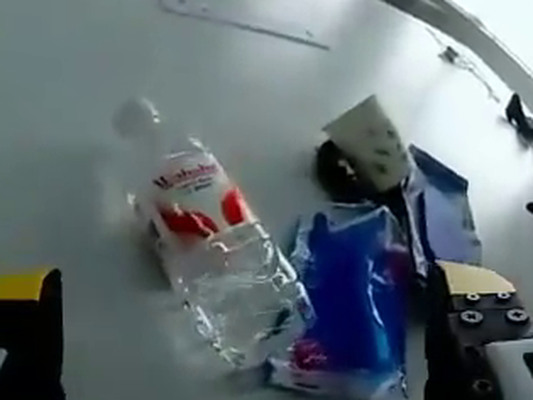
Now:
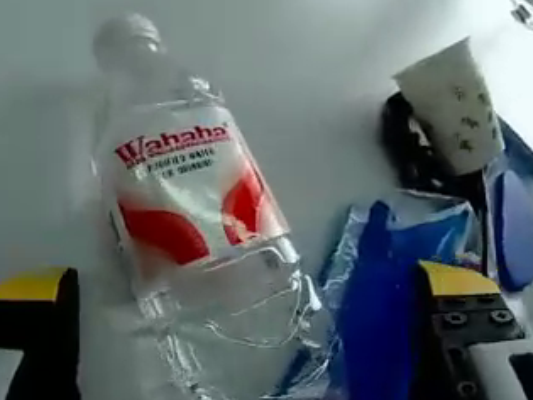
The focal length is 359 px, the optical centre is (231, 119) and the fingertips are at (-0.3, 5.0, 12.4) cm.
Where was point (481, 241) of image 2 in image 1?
[405, 237]
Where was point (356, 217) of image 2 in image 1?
[304, 227]
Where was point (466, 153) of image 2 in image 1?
[383, 175]
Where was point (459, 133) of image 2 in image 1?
[375, 161]
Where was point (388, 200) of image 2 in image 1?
[325, 212]
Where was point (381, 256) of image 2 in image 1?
[328, 251]
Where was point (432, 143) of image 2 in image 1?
[356, 171]
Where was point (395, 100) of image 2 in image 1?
[326, 145]
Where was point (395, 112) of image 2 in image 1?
[326, 154]
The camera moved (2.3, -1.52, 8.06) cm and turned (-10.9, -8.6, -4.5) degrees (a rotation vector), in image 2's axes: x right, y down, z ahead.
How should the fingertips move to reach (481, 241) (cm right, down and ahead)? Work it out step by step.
In image 1: (405, 237)
Lens distortion: too large to triangulate
Depth ≈ 18.0 cm
Right of the camera ≈ 16.1 cm
Down from the camera ≈ 7.8 cm
From the fingertips = (right, down, depth) - fingertips = (16.1, 7.8, 18.0) - (-0.3, 5.0, 12.4) = (16.4, 2.8, 5.6) cm
Between the fingers? no
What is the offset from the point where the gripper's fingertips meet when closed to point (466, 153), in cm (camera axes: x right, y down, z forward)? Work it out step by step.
In image 1: (383, 175)
Lens distortion: noticeable, but triangulation still works here
With the camera's turn undone = (383, 175) rotated by (10.9, 8.6, 4.5) degrees = (446, 123)
Shift in y = 123 - 153 = -30 px
Pixels from centre = 123 - 119 = 4 px
Depth = (focal length · move down - pixels from centre · move ahead) / shift = (359 · (-1.52) - 4 · 8.06) / (-30) = (-545.68 - 32.24) / (-30) = -577.92 / (-30) = 19.3 cm
Right of the camera ≈ 15.0 cm
Down from the camera ≈ 2.2 cm
From the fingertips = (right, down, depth) - fingertips = (15.0, 2.2, 19.3) - (-0.3, 5.0, 12.4) = (15.3, -2.8, 6.9) cm
Between the fingers? no
